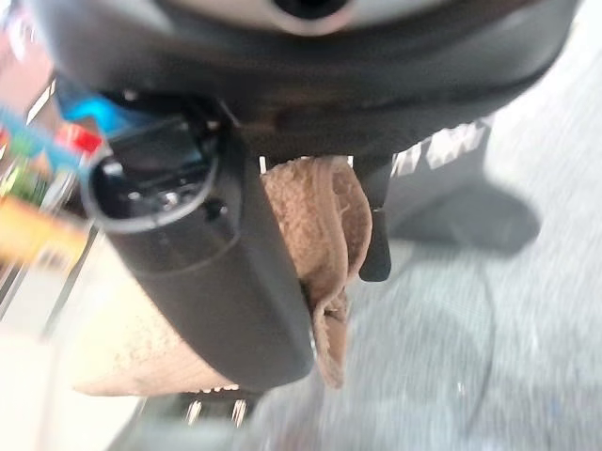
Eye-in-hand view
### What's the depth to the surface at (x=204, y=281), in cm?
It's roughly 6.3 cm from the lens.

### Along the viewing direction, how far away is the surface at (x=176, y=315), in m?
0.069 m.

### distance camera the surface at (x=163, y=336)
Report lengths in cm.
It's 11.5 cm away.

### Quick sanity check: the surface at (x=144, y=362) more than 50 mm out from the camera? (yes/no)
yes

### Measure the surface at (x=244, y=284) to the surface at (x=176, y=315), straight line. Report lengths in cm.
Roughly 1.9 cm in a straight line.

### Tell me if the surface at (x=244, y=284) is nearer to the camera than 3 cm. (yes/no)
no

